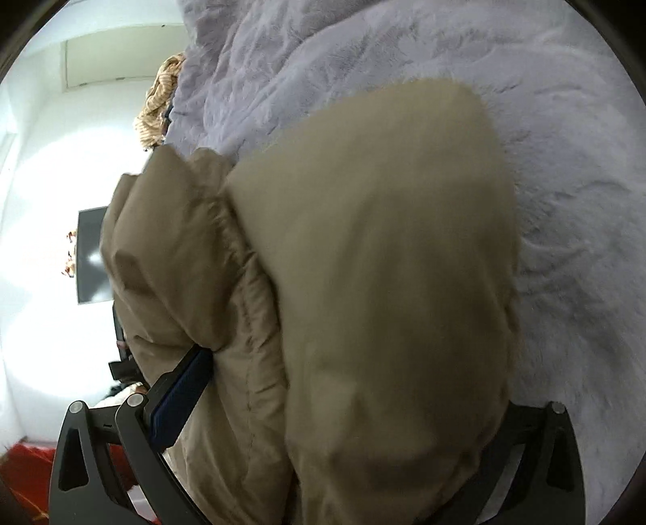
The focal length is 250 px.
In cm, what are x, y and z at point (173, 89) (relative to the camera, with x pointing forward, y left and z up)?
(75.1, 66.1, 85.7)

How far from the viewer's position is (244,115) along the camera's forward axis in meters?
0.226

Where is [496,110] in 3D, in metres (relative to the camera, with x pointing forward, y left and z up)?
(0.057, -0.064, 0.060)

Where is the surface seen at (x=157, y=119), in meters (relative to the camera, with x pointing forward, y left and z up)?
(0.803, 0.747, 0.728)

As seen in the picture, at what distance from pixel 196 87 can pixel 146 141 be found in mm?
751

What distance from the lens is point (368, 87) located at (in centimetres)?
10.0

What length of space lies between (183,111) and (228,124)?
12.78 inches

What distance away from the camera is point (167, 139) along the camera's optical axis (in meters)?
0.501

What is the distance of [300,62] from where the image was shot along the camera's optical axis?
0.136m

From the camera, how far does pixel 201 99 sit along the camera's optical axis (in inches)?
16.17

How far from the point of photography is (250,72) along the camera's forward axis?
217 mm

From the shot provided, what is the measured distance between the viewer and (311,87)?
133mm

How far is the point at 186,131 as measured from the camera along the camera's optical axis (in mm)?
459

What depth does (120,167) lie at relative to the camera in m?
1.455

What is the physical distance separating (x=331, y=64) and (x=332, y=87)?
1.9cm
